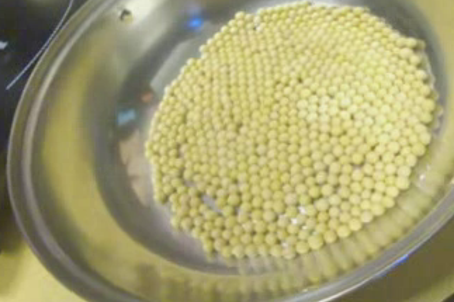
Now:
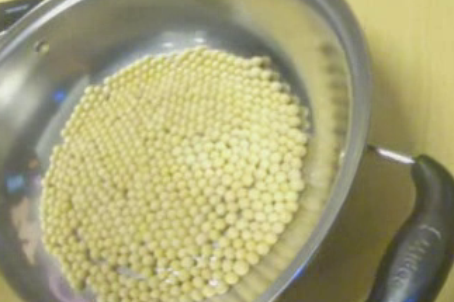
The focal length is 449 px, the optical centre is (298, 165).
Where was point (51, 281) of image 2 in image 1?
[158, 217]
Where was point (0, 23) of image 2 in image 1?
out of view
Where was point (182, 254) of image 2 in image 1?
[302, 199]
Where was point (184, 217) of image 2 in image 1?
[305, 162]
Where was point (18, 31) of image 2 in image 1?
out of view
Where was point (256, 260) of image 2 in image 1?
[383, 205]
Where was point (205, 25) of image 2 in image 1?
out of view
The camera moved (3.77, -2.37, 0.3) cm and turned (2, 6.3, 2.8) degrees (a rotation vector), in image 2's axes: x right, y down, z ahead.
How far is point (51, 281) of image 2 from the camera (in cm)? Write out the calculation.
Match in image 1: (158, 217)
Lens distortion: too large to triangulate
Depth by eye ≈ 21.8 cm
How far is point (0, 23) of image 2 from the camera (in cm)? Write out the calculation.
Match in image 1: out of view, so can't triangulate
Depth by eye ≈ 31.1 cm
